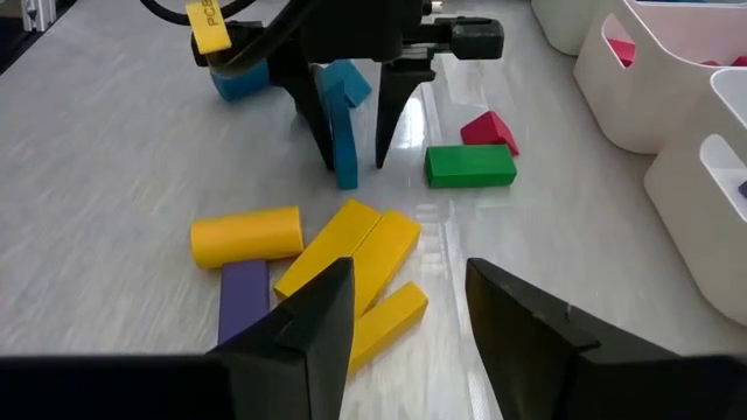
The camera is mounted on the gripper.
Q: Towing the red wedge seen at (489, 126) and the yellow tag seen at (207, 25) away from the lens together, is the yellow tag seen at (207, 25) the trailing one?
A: yes
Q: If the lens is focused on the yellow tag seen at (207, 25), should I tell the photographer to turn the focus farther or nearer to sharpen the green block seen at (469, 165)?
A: farther
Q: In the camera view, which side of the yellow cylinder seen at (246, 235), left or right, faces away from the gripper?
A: left
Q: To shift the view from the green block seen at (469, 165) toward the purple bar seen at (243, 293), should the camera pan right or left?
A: left
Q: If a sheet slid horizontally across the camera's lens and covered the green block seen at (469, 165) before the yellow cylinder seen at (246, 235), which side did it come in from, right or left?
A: right
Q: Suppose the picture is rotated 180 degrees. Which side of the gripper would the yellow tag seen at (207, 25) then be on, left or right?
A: right
